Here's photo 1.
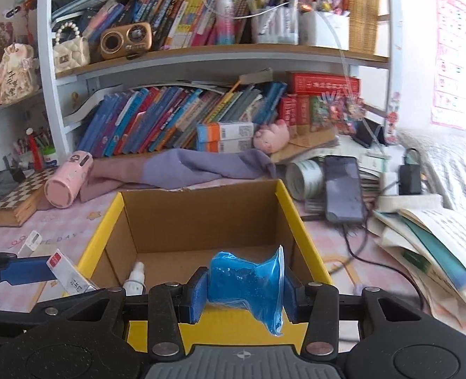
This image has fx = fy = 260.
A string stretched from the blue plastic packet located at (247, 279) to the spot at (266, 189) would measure 10.2 inches.
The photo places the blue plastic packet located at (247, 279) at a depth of 4.8 inches.
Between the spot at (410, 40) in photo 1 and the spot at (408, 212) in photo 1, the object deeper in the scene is the spot at (410, 40) in photo 1.
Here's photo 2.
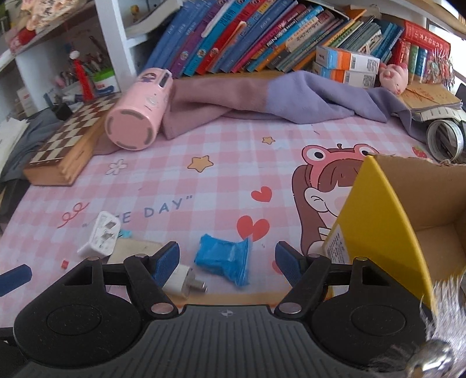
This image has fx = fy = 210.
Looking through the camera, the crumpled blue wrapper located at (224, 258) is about 7.2 inches away.
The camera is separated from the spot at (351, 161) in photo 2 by 11.0 inches.
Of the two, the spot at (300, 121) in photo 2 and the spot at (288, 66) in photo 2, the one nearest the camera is the spot at (300, 121) in photo 2.
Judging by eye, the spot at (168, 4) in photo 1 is 22.4 inches from the camera.
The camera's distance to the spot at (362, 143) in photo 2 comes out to 12.1 inches.
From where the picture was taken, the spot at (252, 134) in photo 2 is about 13.3 inches away.
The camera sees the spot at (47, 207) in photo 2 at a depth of 10.9 inches.
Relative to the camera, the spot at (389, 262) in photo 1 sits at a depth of 14.1 inches.
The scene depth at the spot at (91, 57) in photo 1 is 23.5 inches.
